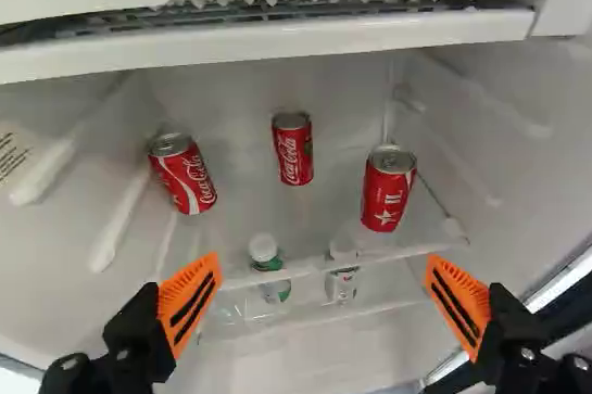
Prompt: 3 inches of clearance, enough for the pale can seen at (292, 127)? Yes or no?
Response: yes

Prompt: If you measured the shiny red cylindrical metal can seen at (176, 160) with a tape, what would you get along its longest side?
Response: 4.4 inches

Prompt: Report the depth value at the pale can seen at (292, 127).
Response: 13.8 inches

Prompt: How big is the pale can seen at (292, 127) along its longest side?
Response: 4.3 inches

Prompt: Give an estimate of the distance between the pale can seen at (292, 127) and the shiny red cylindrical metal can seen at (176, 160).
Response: 5.9 inches

